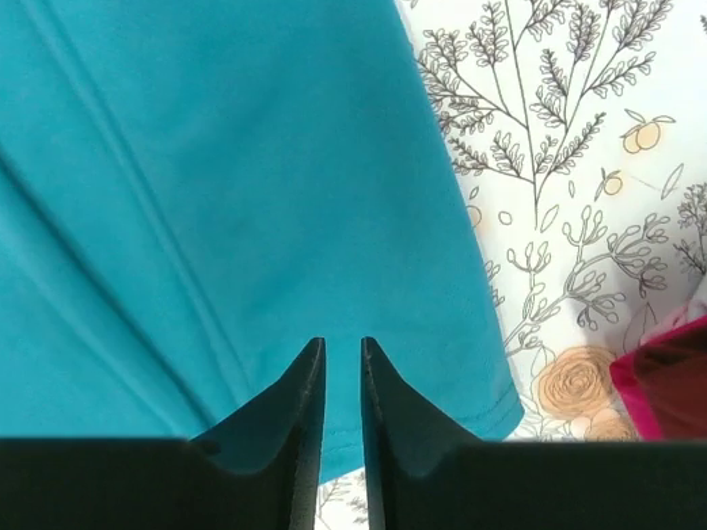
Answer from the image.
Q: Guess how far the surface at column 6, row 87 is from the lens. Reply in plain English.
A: 0.170 m or so.
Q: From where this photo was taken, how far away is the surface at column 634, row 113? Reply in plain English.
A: I'd say 0.190 m.
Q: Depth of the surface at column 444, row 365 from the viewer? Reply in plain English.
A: Close to 0.225 m.
